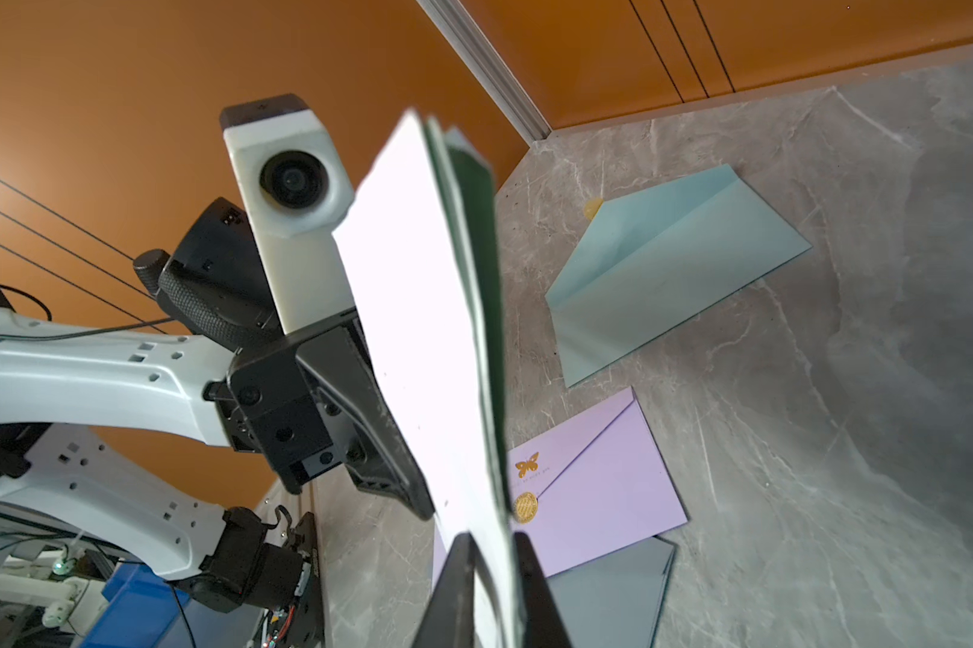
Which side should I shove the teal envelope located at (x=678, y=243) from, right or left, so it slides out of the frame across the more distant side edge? right
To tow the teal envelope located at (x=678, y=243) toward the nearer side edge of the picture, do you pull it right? yes
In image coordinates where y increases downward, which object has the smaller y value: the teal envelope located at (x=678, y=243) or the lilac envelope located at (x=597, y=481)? the teal envelope
